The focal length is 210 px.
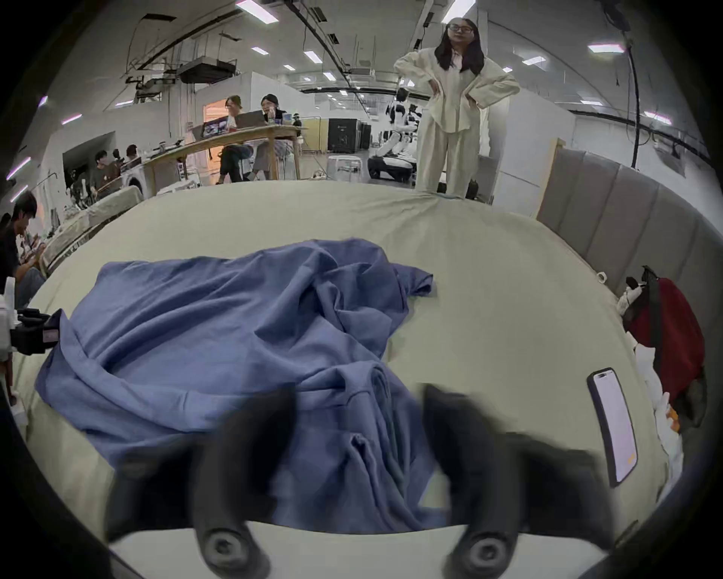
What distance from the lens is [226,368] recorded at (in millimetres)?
138

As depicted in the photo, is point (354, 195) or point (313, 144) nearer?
point (354, 195)

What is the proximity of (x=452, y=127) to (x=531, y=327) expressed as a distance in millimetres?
1164

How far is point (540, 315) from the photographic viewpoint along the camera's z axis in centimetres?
23.4

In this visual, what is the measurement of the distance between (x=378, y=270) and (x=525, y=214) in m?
3.069

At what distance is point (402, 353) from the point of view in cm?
18.7

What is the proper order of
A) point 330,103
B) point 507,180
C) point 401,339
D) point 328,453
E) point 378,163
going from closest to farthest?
point 328,453, point 401,339, point 507,180, point 378,163, point 330,103

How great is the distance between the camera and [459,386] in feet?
0.529

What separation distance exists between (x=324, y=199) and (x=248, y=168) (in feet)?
7.758

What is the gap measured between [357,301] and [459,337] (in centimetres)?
11.2

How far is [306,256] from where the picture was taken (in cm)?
22.3

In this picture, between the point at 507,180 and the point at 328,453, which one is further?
the point at 507,180

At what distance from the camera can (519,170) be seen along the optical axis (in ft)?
6.198

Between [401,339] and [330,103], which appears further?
[330,103]

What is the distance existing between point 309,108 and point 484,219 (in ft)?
26.045

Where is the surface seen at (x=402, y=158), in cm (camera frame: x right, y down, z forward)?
(66.2, -213.9, 302.6)

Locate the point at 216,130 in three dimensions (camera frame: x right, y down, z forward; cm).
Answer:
(-127.3, -139.8, 124.6)

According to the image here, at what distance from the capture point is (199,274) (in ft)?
0.755

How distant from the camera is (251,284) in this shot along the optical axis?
215 millimetres

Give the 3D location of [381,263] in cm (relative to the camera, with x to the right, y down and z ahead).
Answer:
(2.1, -2.8, 22.6)

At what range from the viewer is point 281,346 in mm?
156

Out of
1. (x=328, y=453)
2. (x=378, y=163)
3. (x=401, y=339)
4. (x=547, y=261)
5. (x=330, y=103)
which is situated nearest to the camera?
(x=328, y=453)

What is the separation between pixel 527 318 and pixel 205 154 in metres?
7.891
